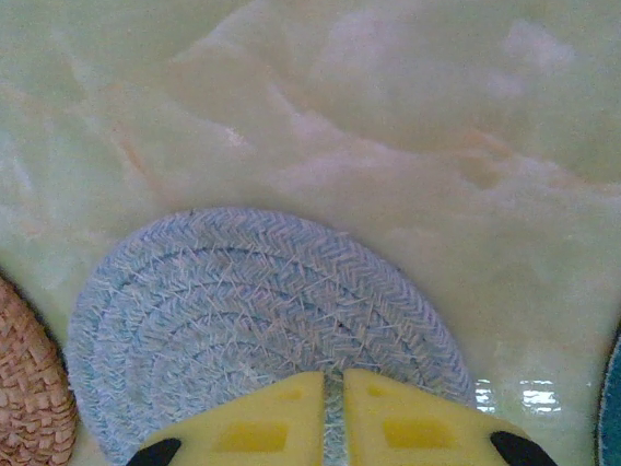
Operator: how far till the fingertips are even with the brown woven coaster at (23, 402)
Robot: Along where the gripper points, the separation between its tips and the brown woven coaster at (23, 402) is 2.3 cm.
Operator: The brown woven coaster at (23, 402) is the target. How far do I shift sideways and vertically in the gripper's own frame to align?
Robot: In the gripper's frame, pointing the fingers straight at the brown woven coaster at (23, 402) calls for a shift of 9.3 cm to the left and 3.0 cm down.
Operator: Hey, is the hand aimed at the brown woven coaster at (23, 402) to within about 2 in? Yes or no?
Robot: no
